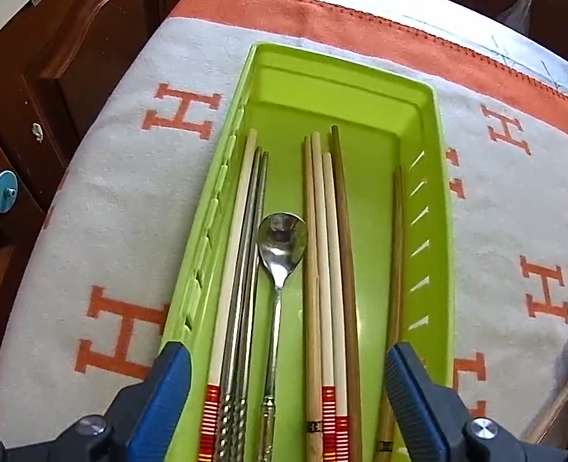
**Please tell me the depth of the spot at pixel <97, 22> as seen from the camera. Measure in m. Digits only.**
0.359

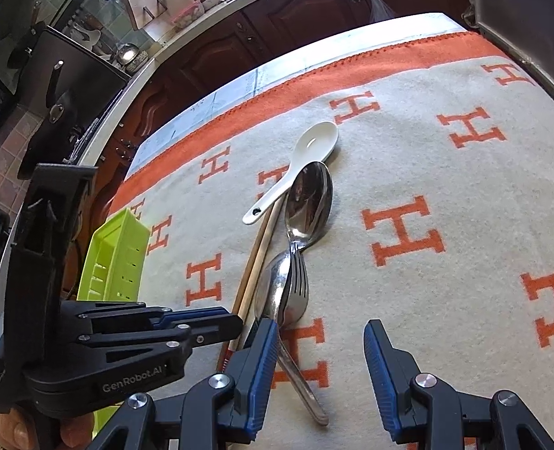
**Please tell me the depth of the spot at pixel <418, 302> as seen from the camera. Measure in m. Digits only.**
0.145

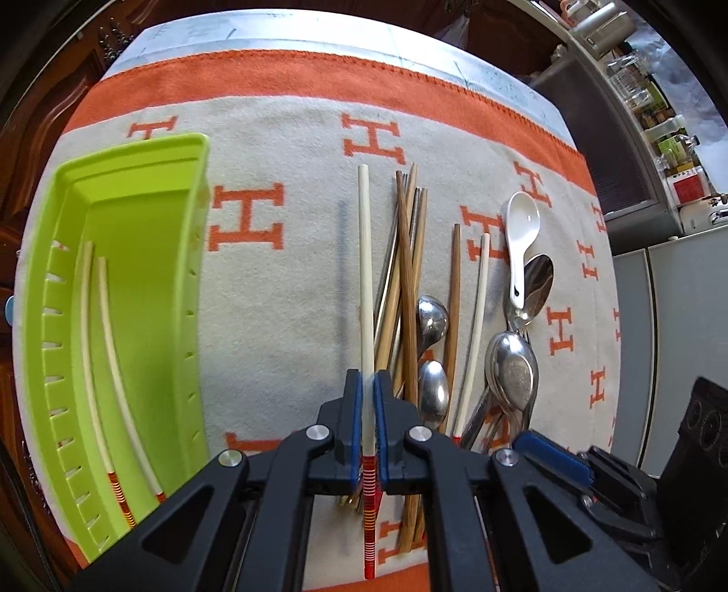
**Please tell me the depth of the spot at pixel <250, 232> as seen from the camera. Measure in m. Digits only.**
0.152

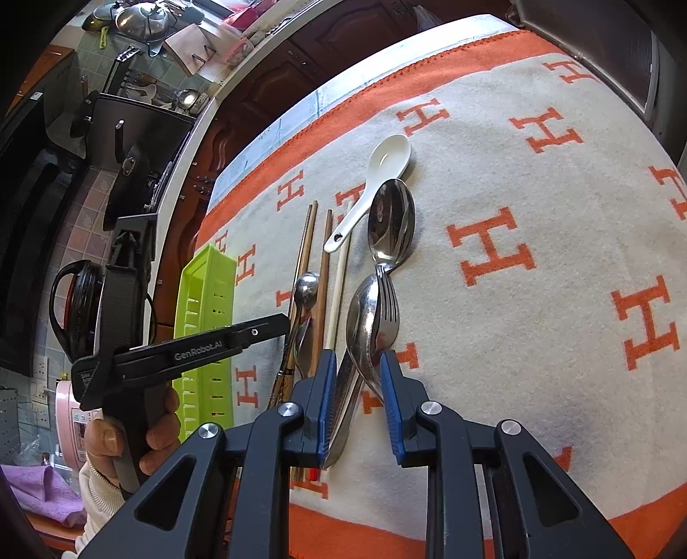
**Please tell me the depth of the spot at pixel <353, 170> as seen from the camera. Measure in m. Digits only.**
0.238

